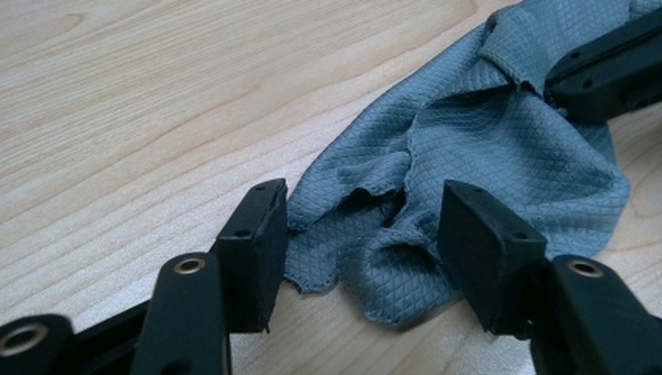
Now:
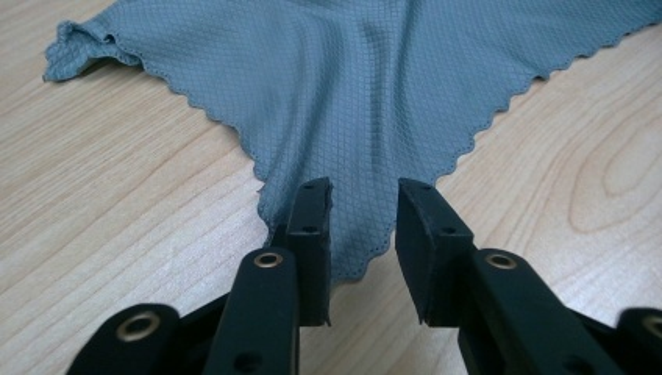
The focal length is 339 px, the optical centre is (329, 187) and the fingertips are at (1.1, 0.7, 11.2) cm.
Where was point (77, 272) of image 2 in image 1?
[60, 225]
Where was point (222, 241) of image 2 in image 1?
[222, 213]
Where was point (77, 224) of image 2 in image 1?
[70, 177]
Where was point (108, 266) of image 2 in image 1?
[96, 222]
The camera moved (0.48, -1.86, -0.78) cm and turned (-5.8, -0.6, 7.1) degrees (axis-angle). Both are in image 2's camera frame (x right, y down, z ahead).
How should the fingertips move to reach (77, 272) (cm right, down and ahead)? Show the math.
In image 1: (60, 225)
Lens distortion: small
Without the rotation = (60, 225) rotated by (5.8, 0.6, -7.1) degrees = (73, 222)
Parallax in y = 222 - 272 = -50 px
Pixels from centre = 222 - 187 = 35 px
Depth = (focal length * move down - pixels from centre * move ahead) / parallax = (339 * (-1.86) - 35 * (-0.78)) / (-50) = (-630.54 - (-27.3)) / (-50) = -603.24 / (-50) = 12.1 cm
Right of the camera = (x - centre x) * depth / focal length = (77 - 329) * 12.1 / 339 = -9.0 cm
Down from the camera = (y - centre y) * depth / focal length = (272 - 187) * 12.1 / 339 = 3.0 cm
From the fingertips = (right, down, depth) - fingertips = (-9.0, 3.0, 12.1) - (1.1, 0.7, 11.2) = (-10.1, 2.3, 0.9) cm
Between the fingers? no
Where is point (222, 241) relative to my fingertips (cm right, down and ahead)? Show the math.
In image 1: (222, 213)
Lens distortion: small
Without the rotation = (222, 213) rotated by (5.8, 0.6, -7.1) degrees = (228, 191)
Parallax in y = 191 - 241 = -50 px
Pixels from centre = 191 - 187 = 4 px
Depth = (focal length * move down - pixels from centre * move ahead) / parallax = (339 * (-1.86) - 4 * (-0.78)) / (-50) = (-630.54 - (-3.12)) / (-50) = -627.42 / (-50) = 12.5 cm
Right of the camera = (x - centre x) * depth / focal length = (222 - 329) * 12.5 / 339 = -3.9 cm
Down from the camera = (y - centre y) * depth / focal length = (241 - 187) * 12.5 / 339 = 2.0 cm
From the fingertips = (right, down, depth) - fingertips = (-3.9, 2.0, 12.5) - (1.1, 0.7, 11.2) = (-5.0, 1.3, 1.3) cm
Between the fingers? no
